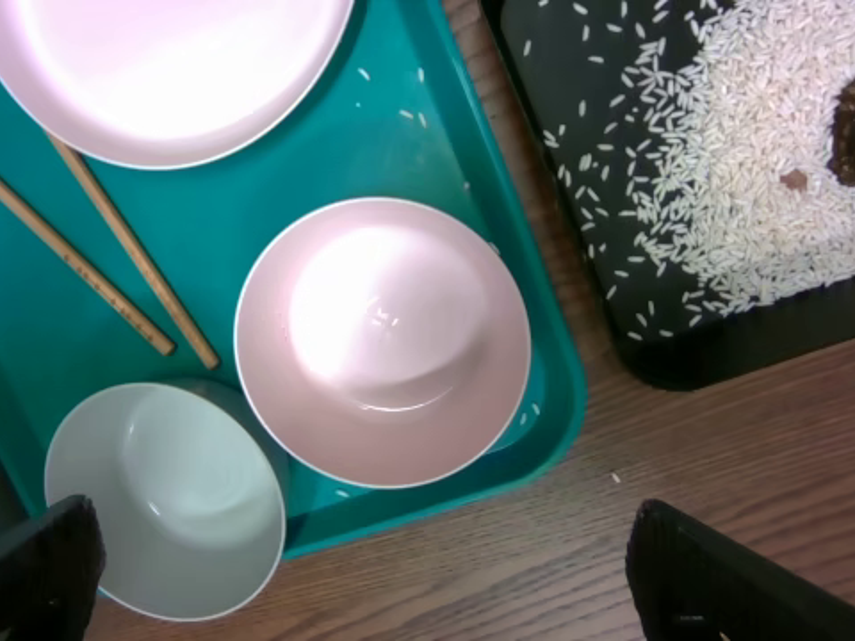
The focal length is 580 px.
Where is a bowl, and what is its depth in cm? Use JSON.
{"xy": [380, 337], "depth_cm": 27.8}
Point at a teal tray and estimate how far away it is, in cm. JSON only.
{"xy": [40, 346], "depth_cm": 31.7}
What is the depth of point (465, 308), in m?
0.268
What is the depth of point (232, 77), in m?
0.267
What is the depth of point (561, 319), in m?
0.255
